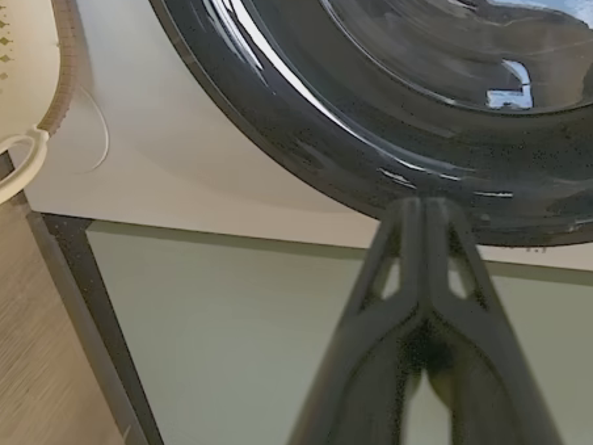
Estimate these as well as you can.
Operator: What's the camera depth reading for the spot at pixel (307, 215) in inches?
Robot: 21.8
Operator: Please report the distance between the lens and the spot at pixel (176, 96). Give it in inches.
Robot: 20.5
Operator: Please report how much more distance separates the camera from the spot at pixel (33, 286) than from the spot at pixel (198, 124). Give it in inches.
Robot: 8.3
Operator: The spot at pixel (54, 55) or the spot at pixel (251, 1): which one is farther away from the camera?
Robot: spot at pixel (54, 55)
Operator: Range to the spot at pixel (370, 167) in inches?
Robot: 17.9
